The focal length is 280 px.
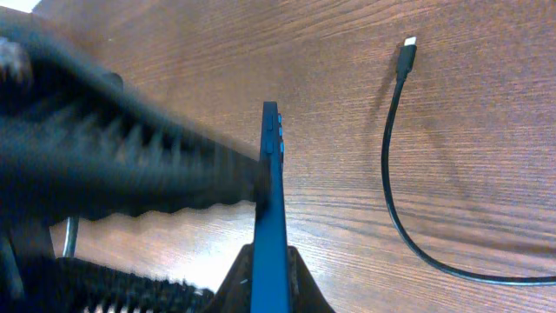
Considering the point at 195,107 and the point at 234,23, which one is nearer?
the point at 234,23

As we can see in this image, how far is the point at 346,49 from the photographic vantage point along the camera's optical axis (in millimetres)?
225

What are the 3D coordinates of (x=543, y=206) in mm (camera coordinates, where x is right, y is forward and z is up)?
(154, 161, -29)

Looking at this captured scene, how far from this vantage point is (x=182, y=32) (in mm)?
346

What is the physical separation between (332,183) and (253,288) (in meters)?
0.181

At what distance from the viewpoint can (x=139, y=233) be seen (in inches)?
17.03

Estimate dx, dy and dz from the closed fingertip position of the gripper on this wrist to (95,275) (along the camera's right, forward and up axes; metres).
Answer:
(-0.075, 0.022, -0.015)

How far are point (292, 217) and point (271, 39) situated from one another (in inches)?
6.67

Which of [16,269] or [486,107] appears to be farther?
[486,107]

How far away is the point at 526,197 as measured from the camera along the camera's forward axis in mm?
165

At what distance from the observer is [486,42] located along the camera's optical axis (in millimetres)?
172

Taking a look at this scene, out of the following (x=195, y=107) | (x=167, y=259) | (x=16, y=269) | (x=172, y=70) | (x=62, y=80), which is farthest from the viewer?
(x=167, y=259)

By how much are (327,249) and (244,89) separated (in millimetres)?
174

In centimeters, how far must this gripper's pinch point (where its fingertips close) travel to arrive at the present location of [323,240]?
16.2

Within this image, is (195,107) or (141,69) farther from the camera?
(141,69)

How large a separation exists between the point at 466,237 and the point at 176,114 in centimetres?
32.5

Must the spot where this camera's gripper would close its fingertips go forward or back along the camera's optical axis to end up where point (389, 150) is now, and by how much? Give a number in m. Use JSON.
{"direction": "forward", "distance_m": 0.115}

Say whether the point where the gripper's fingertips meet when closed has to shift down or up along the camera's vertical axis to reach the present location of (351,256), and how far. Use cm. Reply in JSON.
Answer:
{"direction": "down", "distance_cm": 4.9}

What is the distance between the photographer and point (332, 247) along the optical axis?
24.1 centimetres

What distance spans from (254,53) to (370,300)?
9.62 inches

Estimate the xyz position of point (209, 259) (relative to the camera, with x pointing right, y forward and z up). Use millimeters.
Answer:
(-79, 338, -125)

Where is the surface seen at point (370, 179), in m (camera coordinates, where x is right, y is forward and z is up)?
(0.074, 0.219, -0.019)

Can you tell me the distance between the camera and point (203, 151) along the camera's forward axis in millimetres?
69

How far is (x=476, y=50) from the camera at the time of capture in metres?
0.175

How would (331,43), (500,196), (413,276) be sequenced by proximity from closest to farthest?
(500,196), (413,276), (331,43)

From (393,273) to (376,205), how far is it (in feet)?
0.171

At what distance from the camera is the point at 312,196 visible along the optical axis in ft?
0.820
